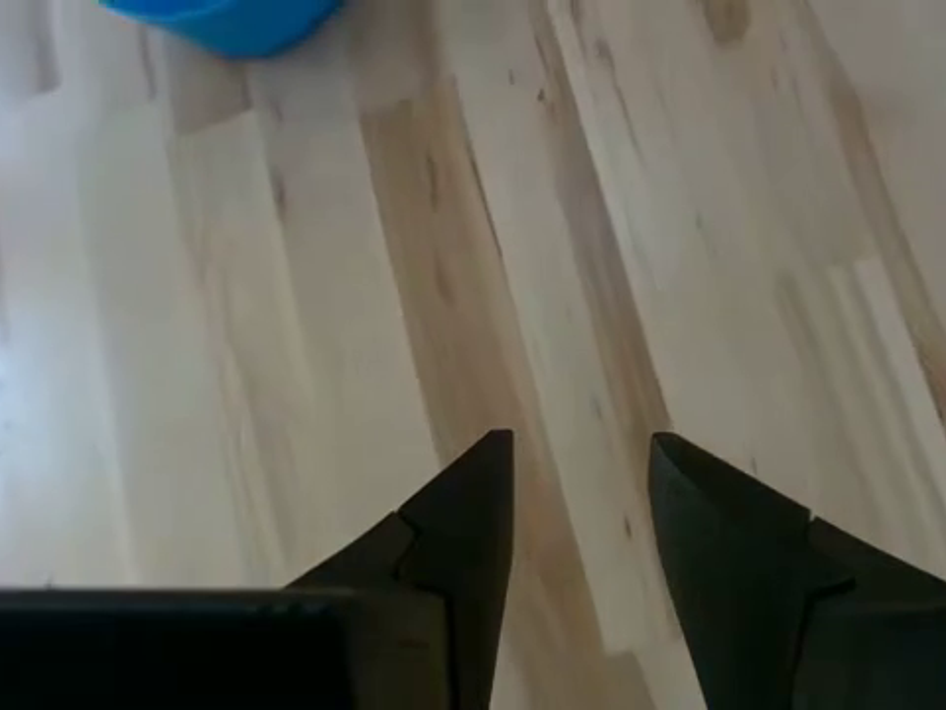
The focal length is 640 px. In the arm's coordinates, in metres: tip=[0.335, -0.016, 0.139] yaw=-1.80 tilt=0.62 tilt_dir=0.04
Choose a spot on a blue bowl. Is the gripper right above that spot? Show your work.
Blue bowl: pixel (245, 28)
Where the gripper would land: (624, 499)
Gap right in the image ≈ -0.138 m
Gap up in the image ≈ 0.179 m
Image right, in the arm's axes = (cos(yaw), sin(yaw)) = (cos(-1.80), sin(-1.80)) = (-0.227, -0.974)
Image up, in the arm's axes = (-sin(yaw), cos(yaw)) = (0.974, -0.227)
Move = gap right × image right + gap up × image up = -0.138 × (-0.227, -0.974) + 0.179 × (0.974, -0.227) = (0.206, 0.094) m
Goal = tip + move = (0.335, -0.016) + (0.206, 0.094) = (0.541, 0.078) m
Length of the move = √(0.206² + 0.094²) = 0.226 m
Lined up (within 0.02 m)? 0.226 ≥ 0.02, so no
